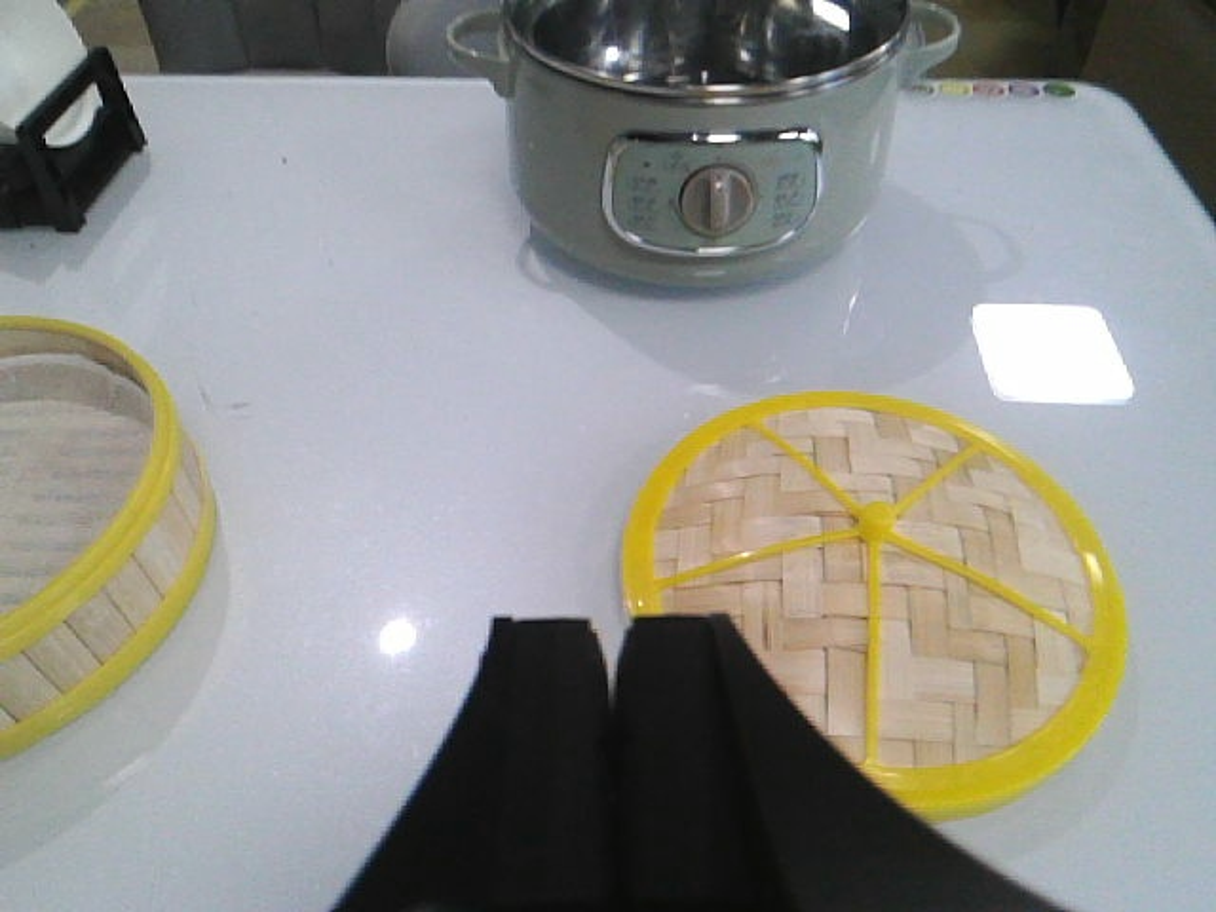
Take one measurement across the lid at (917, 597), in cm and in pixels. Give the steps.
Actual size ≈ 21.5 cm
Edges: (690, 437), (1097, 724)
Size in the image = √((1097 - 690)² + (724 - 437)²) = 498 px
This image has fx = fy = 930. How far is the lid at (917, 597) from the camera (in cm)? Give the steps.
Distance from the camera = focal length · actual size / size in the image = 930 · 21.5 / 498 = 40.2 cm
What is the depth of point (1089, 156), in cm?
69.5
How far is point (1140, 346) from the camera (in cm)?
55.2
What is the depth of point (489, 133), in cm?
72.9
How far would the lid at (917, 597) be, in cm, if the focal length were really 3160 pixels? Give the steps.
Distance from the camera = focal length · actual size / size in the image = 3160 · 21.5 / 498 = 136.4 cm
